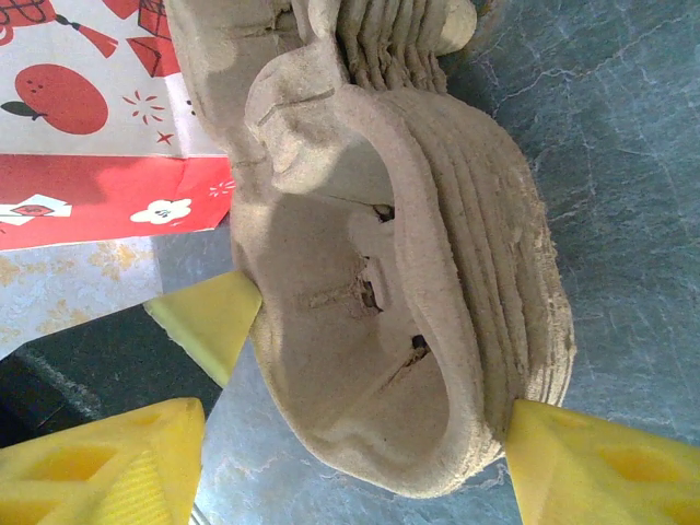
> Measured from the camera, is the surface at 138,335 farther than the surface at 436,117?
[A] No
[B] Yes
B
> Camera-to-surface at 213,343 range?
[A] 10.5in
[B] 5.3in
B
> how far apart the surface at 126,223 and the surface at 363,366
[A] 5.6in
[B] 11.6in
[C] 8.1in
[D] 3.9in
C
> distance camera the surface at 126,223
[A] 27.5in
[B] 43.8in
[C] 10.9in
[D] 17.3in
C
